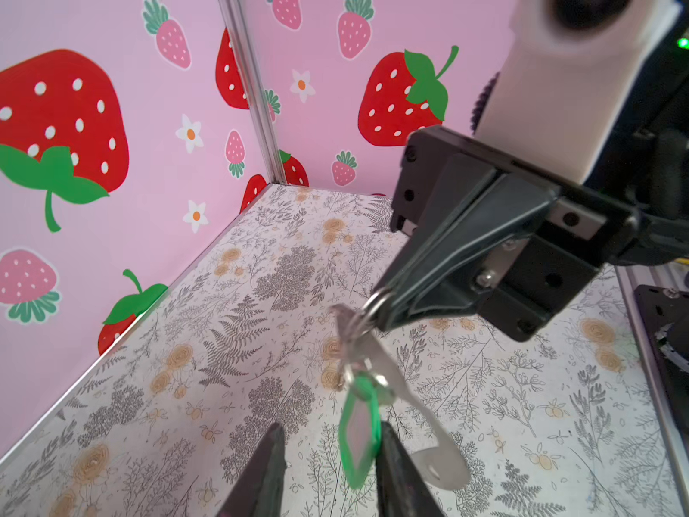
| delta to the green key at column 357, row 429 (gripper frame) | 1.0 cm right, 0.1 cm up, 0.3 cm forward. |
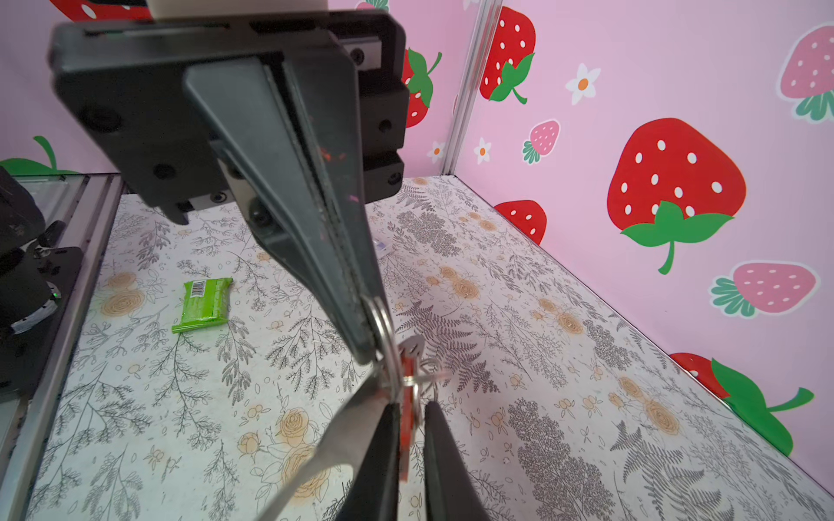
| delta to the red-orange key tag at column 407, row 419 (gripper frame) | 0.0 cm left, 0.8 cm up, 0.5 cm back. |
